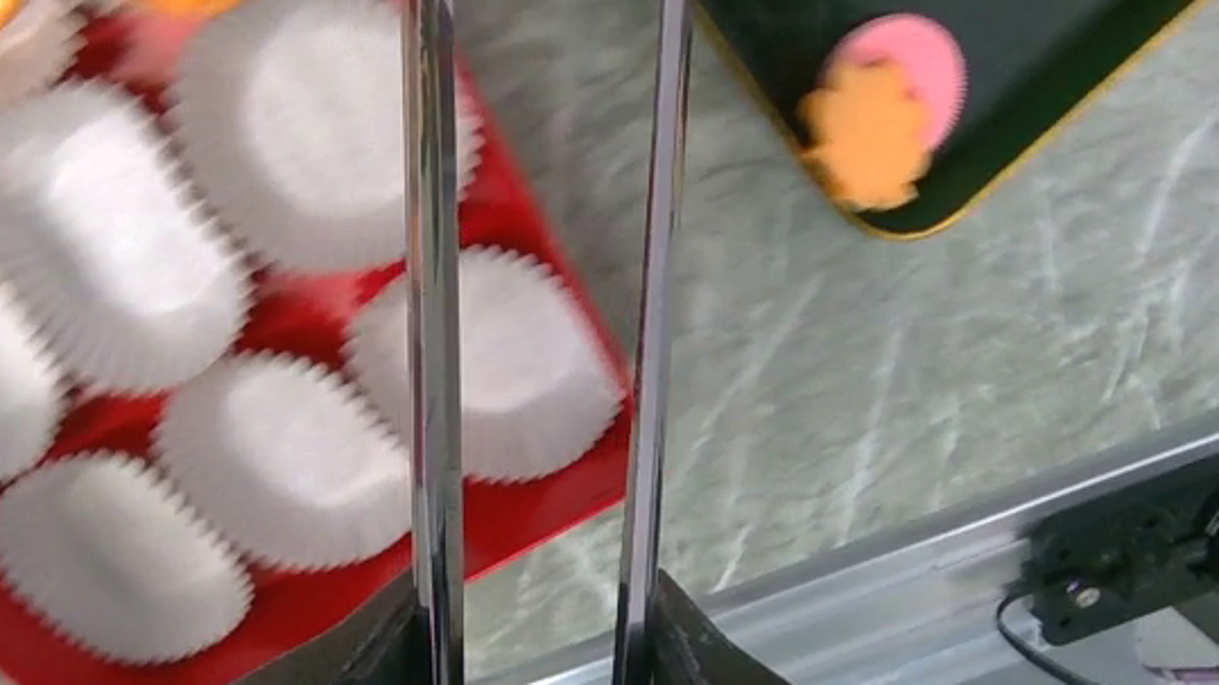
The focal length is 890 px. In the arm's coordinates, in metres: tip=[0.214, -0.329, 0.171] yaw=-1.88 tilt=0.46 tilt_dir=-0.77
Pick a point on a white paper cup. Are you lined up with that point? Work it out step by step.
White paper cup: pixel (96, 543)
Spot straight below the gripper: (462, 316)
Offset right in the picture ≈ -0.125 m
Offset up in the picture ≈ -0.071 m
Picture right, in the arm's axes = (cos(yaw), sin(yaw)) = (cos(-1.88), sin(-1.88)) = (-0.304, -0.953)
Picture up, in the arm's axes = (-sin(yaw), cos(yaw)) = (0.953, -0.304)
Move = offset right × picture right + offset up × picture up = -0.125 × (-0.304, -0.953) + (-0.071) × (0.953, -0.304) = (-0.030, 0.141) m
Goal = tip + move = (0.214, -0.329) + (-0.030, 0.141) = (0.184, -0.188) m
Distance to move = √((-0.030)² + 0.141²) = 0.144 m
Lined up (within 0.02 m)? 0.144 ≥ 0.02, so no
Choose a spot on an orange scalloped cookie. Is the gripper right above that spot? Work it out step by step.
Orange scalloped cookie: pixel (865, 118)
Spot straight below the gripper: (462, 316)
Offset right in the picture ≈ 0.115 m
Offset up in the picture ≈ 0.060 m
Picture right, in the arm's axes = (cos(yaw), sin(yaw)) = (cos(-1.88), sin(-1.88)) = (-0.304, -0.953)
Picture up, in the arm's axes = (-sin(yaw), cos(yaw)) = (0.953, -0.304)
Move = offset right × picture right + offset up × picture up = 0.115 × (-0.304, -0.953) + 0.060 × (0.953, -0.304) = (0.022, -0.128) m
Goal = tip + move = (0.214, -0.329) + (0.022, -0.128) = (0.236, -0.457) m
Distance to move = √(0.022² + (-0.128)²) = 0.130 m
Lined up (within 0.02 m)? 0.130 ≥ 0.02, so no
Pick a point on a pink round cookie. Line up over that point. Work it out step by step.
Pink round cookie: pixel (910, 39)
Spot straight below the gripper: (462, 316)
Offset right in the picture ≈ 0.135 m
Offset up in the picture ≈ 0.081 m
Picture right, in the arm's axes = (cos(yaw), sin(yaw)) = (cos(-1.88), sin(-1.88)) = (-0.304, -0.953)
Picture up, in the arm's axes = (-sin(yaw), cos(yaw)) = (0.953, -0.304)
Move = offset right × picture right + offset up × picture up = 0.135 × (-0.304, -0.953) + 0.081 × (0.953, -0.304) = (0.036, -0.153) m
Goal = tip + move = (0.214, -0.329) + (0.036, -0.153) = (0.250, -0.482) m
Distance to move = √(0.036² + (-0.153)²) = 0.157 m
Lined up already (within 0.02 m)? 0.157 ≥ 0.02, so no
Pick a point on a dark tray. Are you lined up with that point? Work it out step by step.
Dark tray: pixel (1050, 7)
Spot straight below the gripper: (462, 316)
Offset right in the picture ≈ 0.184 m
Offset up in the picture ≈ 0.090 m
Picture right, in the arm's axes = (cos(yaw), sin(yaw)) = (cos(-1.88), sin(-1.88)) = (-0.304, -0.953)
Picture up, in the arm's axes = (-sin(yaw), cos(yaw)) = (0.953, -0.304)
Move = offset right × picture right + offset up × picture up = 0.184 × (-0.304, -0.953) + 0.090 × (0.953, -0.304) = (0.030, -0.203) m
Goal = tip + move = (0.214, -0.329) + (0.030, -0.203) = (0.244, -0.532) m
Distance to move = √(0.030² + (-0.203)²) = 0.205 m
Lined up (within 0.02 m)? 0.205 ≥ 0.02, so no
